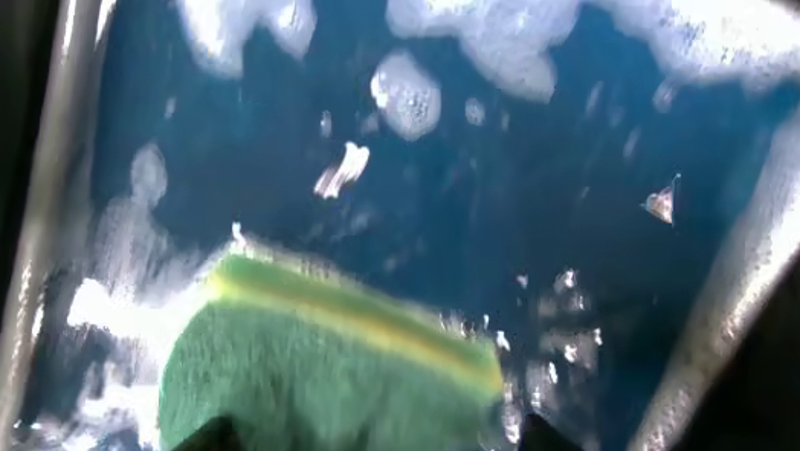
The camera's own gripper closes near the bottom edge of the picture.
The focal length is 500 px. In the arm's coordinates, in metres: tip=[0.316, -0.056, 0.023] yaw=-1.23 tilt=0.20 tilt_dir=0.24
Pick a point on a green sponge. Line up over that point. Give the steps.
Green sponge: at (319, 379)
Spot straight below the gripper: (374, 423)
Error right in the picture ~ -0.012 m
Error up in the picture ~ 0.009 m
Picture right, in the arm's axes = (cos(yaw), sin(yaw)) = (cos(-1.23), sin(-1.23)) = (0.334, -0.942)
Picture up, in the arm's axes = (-sin(yaw), cos(yaw)) = (0.942, 0.334)
Move = error right * picture right + error up * picture up = -0.012 * (0.334, -0.942) + 0.009 * (0.942, 0.334) = (0.004, 0.014) m
Target = tip + move = (0.316, -0.056) + (0.004, 0.014) = (0.320, -0.042) m
Length of the move = sqrt(0.004**2 + 0.014**2) = 0.015 m
Lined up already (within 0.02 m)? 0.015 < 0.02, so yes
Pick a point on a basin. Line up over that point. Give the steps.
Basin: at (35, 282)
Spot straight below the gripper: (374, 423)
Error right in the picture ~ -0.082 m
Error up in the picture ~ 0.023 m
Picture right, in the arm's axes = (cos(yaw), sin(yaw)) = (cos(-1.23), sin(-1.23)) = (0.334, -0.942)
Picture up, in the arm's axes = (-sin(yaw), cos(yaw)) = (0.942, 0.334)
Move = error right * picture right + error up * picture up = -0.082 * (0.334, -0.942) + 0.023 * (0.942, 0.334) = (-0.006, 0.085) m
Target = tip + move = (0.316, -0.056) + (-0.006, 0.085) = (0.310, 0.029) m
Length of the move = sqrt((-0.006)**2 + 0.085**2) = 0.085 m
Lined up already (within 0.02 m)? 0.085 >= 0.02, so no
